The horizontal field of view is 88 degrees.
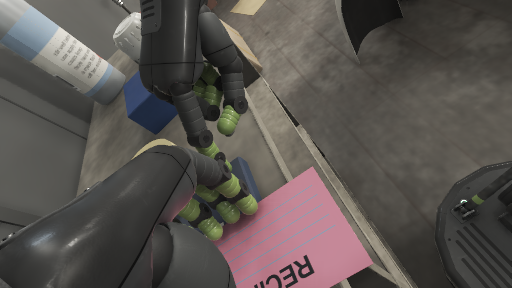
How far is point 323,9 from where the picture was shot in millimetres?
2165

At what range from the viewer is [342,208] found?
0.569 meters

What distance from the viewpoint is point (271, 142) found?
0.277m

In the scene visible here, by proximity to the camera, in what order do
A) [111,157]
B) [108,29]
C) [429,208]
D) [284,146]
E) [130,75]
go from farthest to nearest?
[429,208]
[108,29]
[284,146]
[130,75]
[111,157]

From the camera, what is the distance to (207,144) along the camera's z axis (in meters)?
0.223

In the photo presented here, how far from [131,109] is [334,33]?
191.1 cm

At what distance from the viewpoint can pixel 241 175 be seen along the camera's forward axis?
243 mm

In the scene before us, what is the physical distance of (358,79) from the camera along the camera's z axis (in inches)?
64.27

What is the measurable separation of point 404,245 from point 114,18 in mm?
1510

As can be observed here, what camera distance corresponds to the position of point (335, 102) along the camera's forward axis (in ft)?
5.394

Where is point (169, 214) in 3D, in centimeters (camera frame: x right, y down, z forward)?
(-3.3, 2.7, 10.3)

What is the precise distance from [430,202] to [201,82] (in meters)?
1.205

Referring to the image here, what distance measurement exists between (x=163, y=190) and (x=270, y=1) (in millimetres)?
3002

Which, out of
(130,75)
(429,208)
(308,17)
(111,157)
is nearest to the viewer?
(111,157)

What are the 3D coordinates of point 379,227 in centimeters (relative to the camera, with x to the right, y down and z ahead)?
(54.6, 36.9, 117.9)

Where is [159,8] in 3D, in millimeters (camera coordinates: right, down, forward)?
(-70, -99, 194)

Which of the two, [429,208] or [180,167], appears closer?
[180,167]

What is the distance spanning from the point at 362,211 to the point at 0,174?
1.178 meters

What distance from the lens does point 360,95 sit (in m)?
1.568

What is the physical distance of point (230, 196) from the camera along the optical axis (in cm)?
19.0

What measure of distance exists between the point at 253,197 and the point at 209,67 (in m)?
0.122

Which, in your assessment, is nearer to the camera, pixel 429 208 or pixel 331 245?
pixel 331 245

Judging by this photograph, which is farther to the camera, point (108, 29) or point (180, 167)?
point (108, 29)
